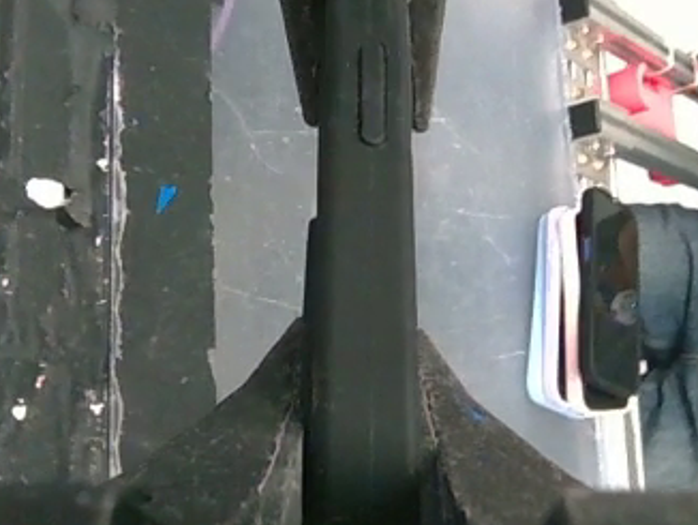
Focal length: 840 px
the spot at (202,189) z-depth (centimeters): 41.5
estimated 3D distance, the spot at (131,112) to the spot at (116,3) (centimeters): 5.2
deeper of the spot at (694,24) and the spot at (557,266): spot at (694,24)
depth at the spot at (215,283) (centimeters): 41.3
distance between the spot at (202,189) and the spot at (557,266) (centimeters): 31.3
depth of the spot at (427,9) (centimeters): 13.6
